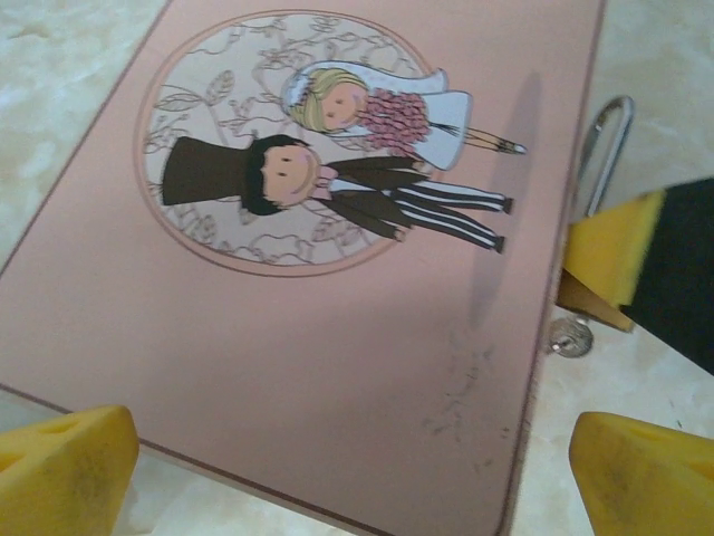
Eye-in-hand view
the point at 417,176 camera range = 15.2cm
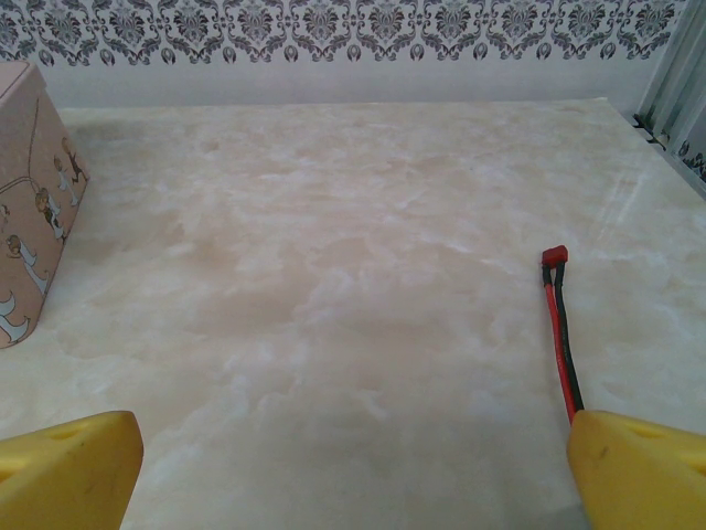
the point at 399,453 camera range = 18.1cm
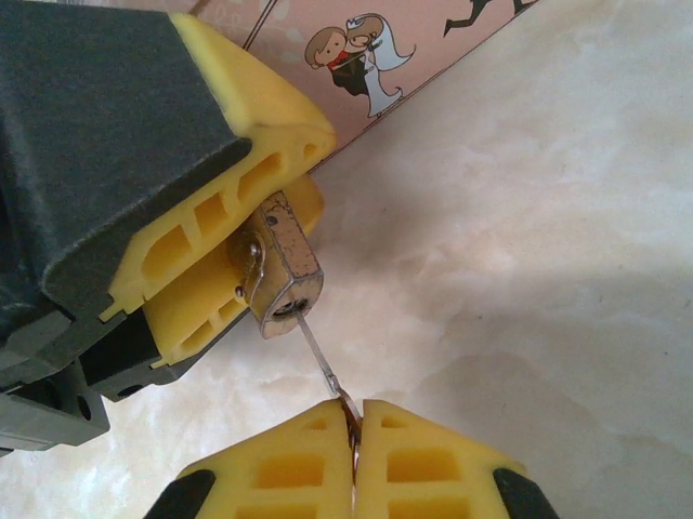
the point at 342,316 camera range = 14.0cm
